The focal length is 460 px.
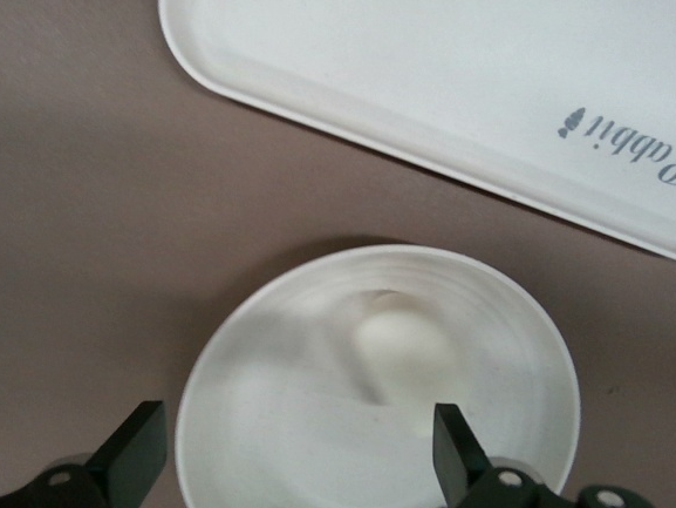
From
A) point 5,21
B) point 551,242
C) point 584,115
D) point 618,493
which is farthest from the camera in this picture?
point 551,242

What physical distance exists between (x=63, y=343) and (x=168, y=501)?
102 mm

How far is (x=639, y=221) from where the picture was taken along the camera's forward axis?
22.8 centimetres

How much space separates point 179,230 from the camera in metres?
0.210

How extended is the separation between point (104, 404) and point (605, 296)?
0.875 ft

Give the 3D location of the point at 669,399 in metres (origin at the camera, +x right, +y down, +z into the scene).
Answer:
(0.192, 0.084, 0.264)

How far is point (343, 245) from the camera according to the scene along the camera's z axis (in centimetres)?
22.2

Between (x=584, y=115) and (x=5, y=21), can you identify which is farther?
(x=584, y=115)

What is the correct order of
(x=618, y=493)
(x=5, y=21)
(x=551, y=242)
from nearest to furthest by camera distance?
(x=618, y=493), (x=5, y=21), (x=551, y=242)

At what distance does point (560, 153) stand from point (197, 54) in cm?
17.0

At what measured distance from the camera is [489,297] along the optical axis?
20.9 centimetres

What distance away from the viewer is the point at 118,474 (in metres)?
0.116

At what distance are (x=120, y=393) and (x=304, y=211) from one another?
0.426 ft

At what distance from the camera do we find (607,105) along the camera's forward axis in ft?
0.699

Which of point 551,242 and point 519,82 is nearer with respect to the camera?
point 519,82

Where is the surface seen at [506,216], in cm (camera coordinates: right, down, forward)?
(8.4, -1.9, 22.8)

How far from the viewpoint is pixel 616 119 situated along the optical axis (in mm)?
215

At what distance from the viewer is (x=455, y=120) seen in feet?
0.684

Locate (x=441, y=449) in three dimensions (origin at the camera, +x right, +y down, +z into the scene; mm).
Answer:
(31, 60, 138)

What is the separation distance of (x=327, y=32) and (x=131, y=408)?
0.202 metres

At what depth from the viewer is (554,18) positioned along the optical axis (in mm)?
203

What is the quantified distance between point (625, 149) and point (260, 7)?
180 mm

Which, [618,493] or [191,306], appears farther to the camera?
[191,306]
